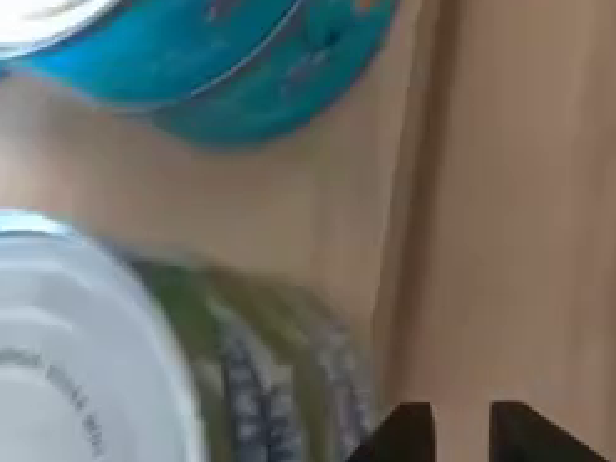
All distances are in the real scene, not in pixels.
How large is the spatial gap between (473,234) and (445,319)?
23mm

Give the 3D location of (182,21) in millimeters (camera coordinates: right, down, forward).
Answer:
(-20, -33, 136)

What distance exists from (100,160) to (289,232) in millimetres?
58

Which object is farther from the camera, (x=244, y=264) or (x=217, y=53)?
(x=244, y=264)

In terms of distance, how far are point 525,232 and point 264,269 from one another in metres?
0.07

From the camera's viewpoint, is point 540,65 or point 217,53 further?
point 540,65

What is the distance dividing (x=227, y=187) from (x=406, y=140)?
0.04m

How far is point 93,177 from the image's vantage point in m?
0.21

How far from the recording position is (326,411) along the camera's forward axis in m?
0.17

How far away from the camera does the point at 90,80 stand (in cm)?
14.5

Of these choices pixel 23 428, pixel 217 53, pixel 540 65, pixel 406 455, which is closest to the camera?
pixel 406 455

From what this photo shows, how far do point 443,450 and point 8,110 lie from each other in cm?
14.5

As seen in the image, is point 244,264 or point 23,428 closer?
point 23,428

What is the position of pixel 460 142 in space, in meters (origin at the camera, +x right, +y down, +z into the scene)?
(0.041, -0.023, 0.212)

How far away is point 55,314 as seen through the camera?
13.0 cm

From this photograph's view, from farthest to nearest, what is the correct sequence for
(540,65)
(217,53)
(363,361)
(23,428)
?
(540,65)
(363,361)
(217,53)
(23,428)

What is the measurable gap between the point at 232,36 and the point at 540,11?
0.10 meters

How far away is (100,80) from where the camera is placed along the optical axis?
5.69 inches

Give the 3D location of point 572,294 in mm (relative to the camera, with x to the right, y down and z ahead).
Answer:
(65, 15, 192)

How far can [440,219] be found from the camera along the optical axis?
0.21m

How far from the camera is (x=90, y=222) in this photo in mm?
206

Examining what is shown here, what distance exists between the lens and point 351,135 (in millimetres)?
177

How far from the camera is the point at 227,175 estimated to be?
0.19 metres
